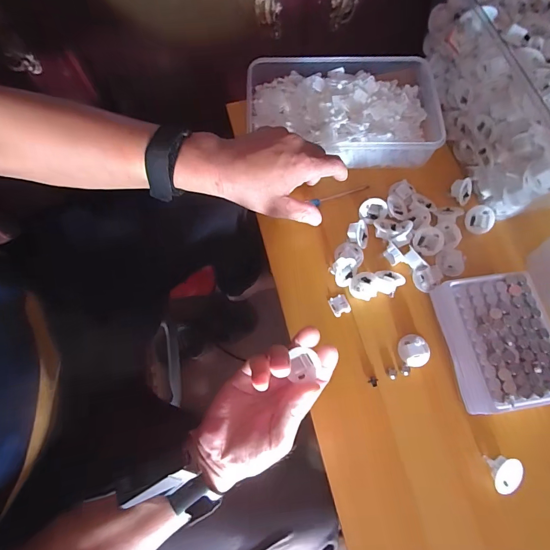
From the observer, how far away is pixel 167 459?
0.278 meters

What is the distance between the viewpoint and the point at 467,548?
31.8cm

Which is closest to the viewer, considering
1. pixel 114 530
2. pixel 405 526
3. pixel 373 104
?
pixel 114 530

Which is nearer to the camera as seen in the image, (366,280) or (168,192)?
(168,192)

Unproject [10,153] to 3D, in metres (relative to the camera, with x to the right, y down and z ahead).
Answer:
(-0.242, -0.111, 0.321)

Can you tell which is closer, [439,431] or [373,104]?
[439,431]

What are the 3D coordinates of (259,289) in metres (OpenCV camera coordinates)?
(-0.038, 0.035, 0.878)

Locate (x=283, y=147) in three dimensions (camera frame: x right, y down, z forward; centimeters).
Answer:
(0.9, -12.7, 34.8)

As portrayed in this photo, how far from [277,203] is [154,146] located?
0.425 ft

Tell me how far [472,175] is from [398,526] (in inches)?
15.64

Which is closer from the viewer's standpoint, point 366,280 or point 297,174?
point 297,174

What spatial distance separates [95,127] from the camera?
32.2 centimetres

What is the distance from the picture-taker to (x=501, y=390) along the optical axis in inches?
12.85

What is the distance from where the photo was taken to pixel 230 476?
31.3cm

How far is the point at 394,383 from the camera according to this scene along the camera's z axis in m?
0.365

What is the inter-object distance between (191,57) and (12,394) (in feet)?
1.690

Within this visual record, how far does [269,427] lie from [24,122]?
1.125ft

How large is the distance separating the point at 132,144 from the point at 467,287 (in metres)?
0.365

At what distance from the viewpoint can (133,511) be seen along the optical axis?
304mm

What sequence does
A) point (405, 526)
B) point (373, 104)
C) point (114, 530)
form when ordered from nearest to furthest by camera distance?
point (114, 530) → point (405, 526) → point (373, 104)

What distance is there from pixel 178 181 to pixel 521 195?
359 millimetres

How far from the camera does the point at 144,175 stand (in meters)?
0.342

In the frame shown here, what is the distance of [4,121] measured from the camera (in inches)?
12.07
